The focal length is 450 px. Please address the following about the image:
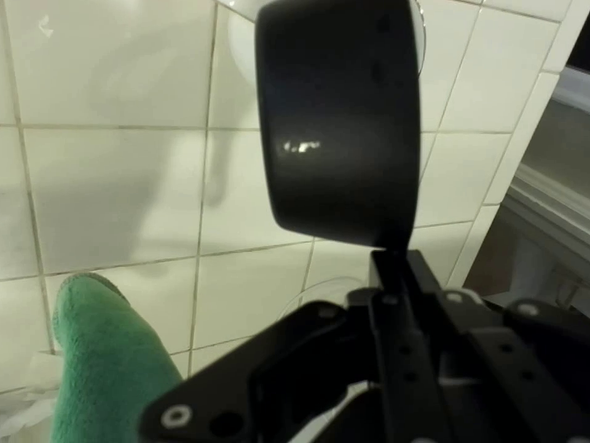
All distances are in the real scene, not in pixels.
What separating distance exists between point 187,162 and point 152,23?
0.100 metres

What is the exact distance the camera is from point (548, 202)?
1457mm

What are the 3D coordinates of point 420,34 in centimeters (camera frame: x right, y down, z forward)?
(10.6, -15.7, 37.5)

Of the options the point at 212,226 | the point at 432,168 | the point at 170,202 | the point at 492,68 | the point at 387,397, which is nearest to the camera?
the point at 387,397

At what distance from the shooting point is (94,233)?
34.5cm

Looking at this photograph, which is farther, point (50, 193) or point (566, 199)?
point (566, 199)

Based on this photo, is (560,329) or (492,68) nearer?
(560,329)

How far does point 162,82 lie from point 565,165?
151.6cm

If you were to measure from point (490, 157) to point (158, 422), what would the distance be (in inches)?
19.81

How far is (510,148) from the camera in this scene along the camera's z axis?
513 millimetres

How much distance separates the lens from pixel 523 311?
0.117 m

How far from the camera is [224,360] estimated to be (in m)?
0.102

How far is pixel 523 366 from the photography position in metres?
0.089

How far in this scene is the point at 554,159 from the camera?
1492 mm

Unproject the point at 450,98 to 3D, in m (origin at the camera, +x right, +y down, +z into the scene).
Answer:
(0.150, -0.119, 0.430)

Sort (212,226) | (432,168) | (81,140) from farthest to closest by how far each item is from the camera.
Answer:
1. (432,168)
2. (212,226)
3. (81,140)

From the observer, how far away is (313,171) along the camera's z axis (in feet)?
0.413

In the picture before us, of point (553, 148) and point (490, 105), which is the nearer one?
point (490, 105)

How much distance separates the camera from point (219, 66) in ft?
1.031

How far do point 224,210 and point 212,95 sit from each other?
0.329 ft

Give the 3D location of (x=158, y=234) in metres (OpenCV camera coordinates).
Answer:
(-0.109, 0.010, 0.369)

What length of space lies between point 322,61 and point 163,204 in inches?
10.39

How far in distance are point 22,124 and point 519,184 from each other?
160.9 cm
